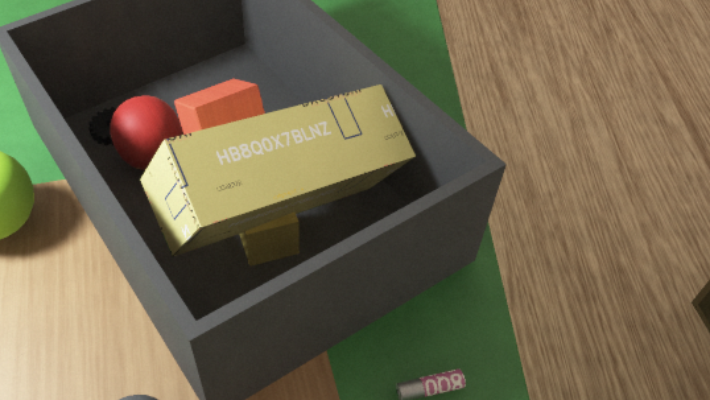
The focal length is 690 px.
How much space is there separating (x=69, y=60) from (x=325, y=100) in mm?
283

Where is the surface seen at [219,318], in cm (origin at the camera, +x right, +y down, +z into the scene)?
(-8.4, 7.3, 41.5)

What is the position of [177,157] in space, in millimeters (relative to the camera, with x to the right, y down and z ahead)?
(-123, -29, 465)

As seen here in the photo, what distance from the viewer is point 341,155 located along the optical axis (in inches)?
21.05

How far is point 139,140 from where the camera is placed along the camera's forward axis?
600 millimetres

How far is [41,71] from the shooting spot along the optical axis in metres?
0.640

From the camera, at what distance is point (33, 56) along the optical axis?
625 millimetres

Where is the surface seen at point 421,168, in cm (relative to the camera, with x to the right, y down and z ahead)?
(5.5, -2.7, 59.1)

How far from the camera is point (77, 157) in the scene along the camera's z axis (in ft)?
1.630

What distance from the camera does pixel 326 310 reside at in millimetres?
492

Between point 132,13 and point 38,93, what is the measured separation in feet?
0.527

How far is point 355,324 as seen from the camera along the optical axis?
539 millimetres

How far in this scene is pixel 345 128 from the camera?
21.47 inches

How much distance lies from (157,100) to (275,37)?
0.155m

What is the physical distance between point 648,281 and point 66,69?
1.393 m

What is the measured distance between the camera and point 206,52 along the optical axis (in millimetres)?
754
